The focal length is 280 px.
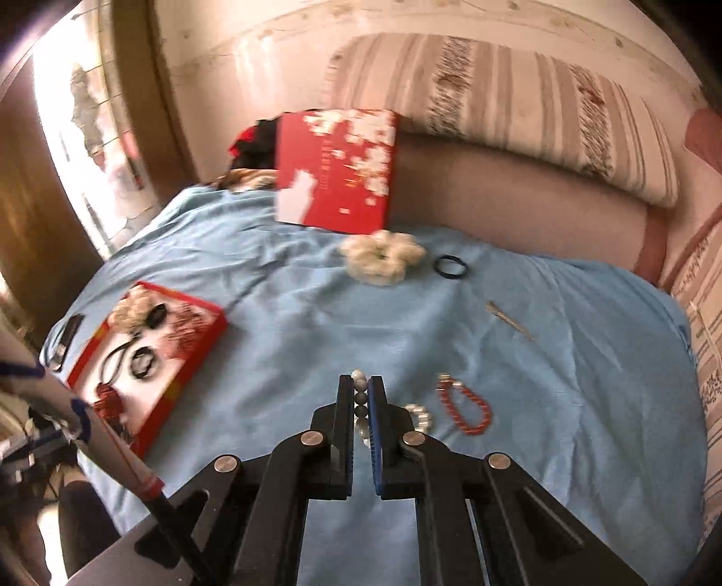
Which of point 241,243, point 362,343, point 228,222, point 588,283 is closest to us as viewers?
point 362,343

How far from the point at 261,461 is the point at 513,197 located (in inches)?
20.65

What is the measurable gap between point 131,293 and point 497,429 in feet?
1.923

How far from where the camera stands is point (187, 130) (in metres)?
0.863

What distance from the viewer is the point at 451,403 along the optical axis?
0.270m

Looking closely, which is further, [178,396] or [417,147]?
[417,147]

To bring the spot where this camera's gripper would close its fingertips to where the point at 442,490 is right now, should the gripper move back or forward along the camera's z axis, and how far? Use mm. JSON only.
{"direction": "back", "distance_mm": 74}

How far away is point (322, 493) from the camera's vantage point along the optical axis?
0.065m

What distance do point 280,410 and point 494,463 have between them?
258mm

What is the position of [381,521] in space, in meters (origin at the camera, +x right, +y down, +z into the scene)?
(0.023, 0.191, 0.196)

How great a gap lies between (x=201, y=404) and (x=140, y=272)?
0.402m

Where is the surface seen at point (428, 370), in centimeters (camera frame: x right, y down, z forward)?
(7.9, 6.6, 29.4)

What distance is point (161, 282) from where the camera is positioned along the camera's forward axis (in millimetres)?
446

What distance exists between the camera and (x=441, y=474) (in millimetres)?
61

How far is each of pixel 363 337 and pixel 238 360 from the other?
162 mm

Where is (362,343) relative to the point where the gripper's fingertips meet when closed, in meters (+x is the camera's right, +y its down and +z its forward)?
(0.005, 0.003, 0.198)

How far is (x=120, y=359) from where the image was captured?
1.058ft

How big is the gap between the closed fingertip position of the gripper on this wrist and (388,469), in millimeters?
62

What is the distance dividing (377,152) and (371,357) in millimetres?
325

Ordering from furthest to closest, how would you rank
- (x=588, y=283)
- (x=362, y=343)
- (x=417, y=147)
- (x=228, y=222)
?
(x=228, y=222), (x=417, y=147), (x=588, y=283), (x=362, y=343)

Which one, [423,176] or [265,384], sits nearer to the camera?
[265,384]

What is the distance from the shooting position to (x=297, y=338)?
33.5 cm

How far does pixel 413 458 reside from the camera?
0.235ft

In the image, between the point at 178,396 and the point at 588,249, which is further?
the point at 588,249

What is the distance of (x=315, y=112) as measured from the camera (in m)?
0.402

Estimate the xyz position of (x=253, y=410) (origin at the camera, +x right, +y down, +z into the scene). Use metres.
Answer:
(-0.115, 0.112, 0.281)

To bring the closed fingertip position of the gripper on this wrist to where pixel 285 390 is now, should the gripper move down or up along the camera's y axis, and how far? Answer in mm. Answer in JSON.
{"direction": "down", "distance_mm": 53}
